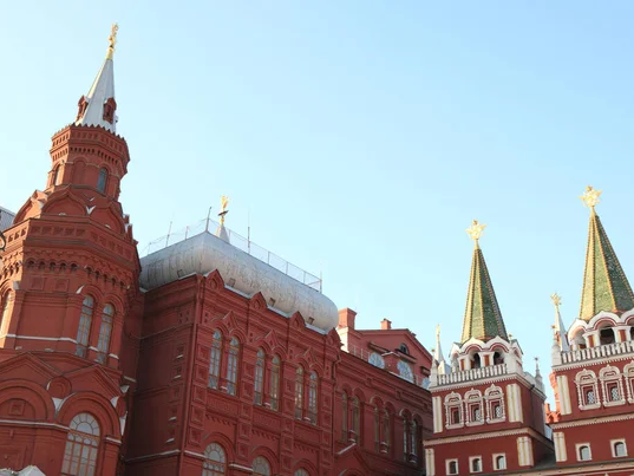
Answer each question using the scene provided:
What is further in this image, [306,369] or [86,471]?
[306,369]

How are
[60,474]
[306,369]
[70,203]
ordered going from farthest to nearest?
[306,369], [70,203], [60,474]

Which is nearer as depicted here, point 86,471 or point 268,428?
point 86,471

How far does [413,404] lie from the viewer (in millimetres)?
51262

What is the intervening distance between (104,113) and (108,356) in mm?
12503

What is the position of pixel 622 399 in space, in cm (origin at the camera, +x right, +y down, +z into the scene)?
(1563, 827, 4047)

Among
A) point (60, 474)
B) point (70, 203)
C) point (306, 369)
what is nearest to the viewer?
point (60, 474)

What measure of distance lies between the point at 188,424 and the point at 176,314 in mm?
5490

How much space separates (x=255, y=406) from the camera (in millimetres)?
37739

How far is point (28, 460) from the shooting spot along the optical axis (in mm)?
28649

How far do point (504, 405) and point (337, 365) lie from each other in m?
9.69

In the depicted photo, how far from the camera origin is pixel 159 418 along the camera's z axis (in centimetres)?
3480

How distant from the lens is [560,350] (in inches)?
1713

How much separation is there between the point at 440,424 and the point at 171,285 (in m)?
19.0

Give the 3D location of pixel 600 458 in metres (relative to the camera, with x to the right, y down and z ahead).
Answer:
(14.26, 11.12, 39.82)

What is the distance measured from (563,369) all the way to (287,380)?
596 inches

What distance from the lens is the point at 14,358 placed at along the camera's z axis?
98.5 feet

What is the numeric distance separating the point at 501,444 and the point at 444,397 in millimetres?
4659

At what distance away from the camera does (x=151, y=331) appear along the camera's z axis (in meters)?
37.7

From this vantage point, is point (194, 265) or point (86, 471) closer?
point (86, 471)

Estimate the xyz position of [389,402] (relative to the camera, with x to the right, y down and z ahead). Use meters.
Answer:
(4.50, 10.25, 49.20)

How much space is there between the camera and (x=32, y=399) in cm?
2966

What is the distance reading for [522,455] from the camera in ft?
140
